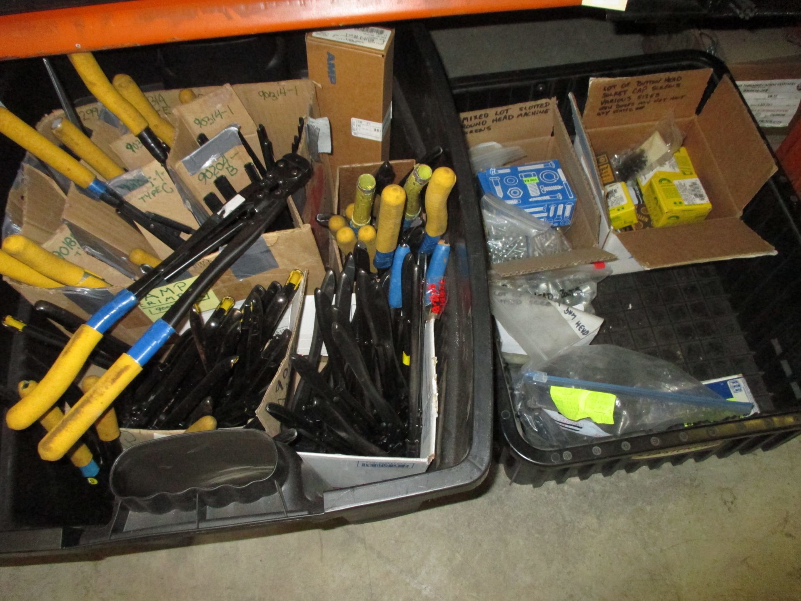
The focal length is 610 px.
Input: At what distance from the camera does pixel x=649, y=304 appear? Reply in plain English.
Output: Measured from the camera, pixel x=649, y=304 is 33.5 inches away.
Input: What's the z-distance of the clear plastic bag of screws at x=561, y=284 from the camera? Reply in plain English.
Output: The camera is separated from the clear plastic bag of screws at x=561, y=284 by 32.0 inches.
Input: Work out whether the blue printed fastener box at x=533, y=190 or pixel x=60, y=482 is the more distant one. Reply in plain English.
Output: Of the blue printed fastener box at x=533, y=190 and pixel x=60, y=482, the more distant from the viewpoint is the blue printed fastener box at x=533, y=190.
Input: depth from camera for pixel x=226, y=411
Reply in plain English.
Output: Seen from the camera, pixel x=226, y=411 lies at a depth of 24.0 inches.
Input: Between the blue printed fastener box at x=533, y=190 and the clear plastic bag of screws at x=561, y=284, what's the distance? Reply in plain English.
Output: From the blue printed fastener box at x=533, y=190 to the clear plastic bag of screws at x=561, y=284 it is 5.1 inches.
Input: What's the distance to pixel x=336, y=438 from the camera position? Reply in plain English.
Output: Pixel x=336, y=438 is at a depth of 22.7 inches.
